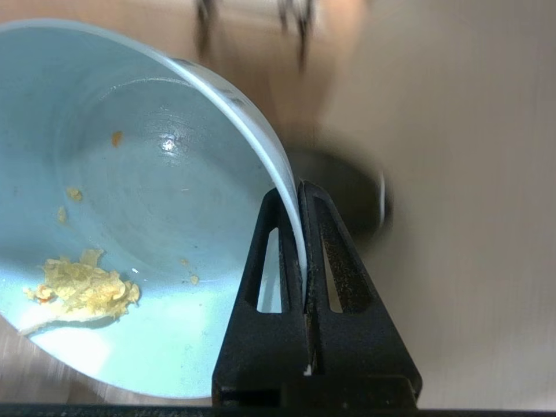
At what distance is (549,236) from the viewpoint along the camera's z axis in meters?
0.325

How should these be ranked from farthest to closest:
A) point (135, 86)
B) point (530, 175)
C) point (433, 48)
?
point (433, 48) → point (530, 175) → point (135, 86)

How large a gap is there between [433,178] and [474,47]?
15.1 cm

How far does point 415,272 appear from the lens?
19.54 inches

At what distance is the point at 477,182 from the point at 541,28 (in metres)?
0.151

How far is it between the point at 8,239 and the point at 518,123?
16.10 inches

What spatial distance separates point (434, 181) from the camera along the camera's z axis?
0.466 meters

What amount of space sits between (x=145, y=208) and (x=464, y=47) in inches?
16.47

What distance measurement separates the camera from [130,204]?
0.172 metres

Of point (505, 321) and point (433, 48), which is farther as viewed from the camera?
point (433, 48)

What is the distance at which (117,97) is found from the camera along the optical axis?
0.143 meters

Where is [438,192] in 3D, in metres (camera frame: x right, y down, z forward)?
(0.194, -0.019, 0.459)

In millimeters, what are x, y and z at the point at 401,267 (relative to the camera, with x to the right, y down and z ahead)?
(172, 83, 527)

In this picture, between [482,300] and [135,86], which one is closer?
[135,86]

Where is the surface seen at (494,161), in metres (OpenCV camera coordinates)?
(0.218, -0.048, 0.381)

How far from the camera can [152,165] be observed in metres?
0.165

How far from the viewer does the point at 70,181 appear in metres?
0.163

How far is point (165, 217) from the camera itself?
6.92 inches

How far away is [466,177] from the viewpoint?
16.43 inches

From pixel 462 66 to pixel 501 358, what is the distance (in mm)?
316

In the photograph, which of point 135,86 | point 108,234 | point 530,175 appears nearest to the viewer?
point 135,86

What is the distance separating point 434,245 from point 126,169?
400mm

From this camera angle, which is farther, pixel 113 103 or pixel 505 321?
pixel 505 321
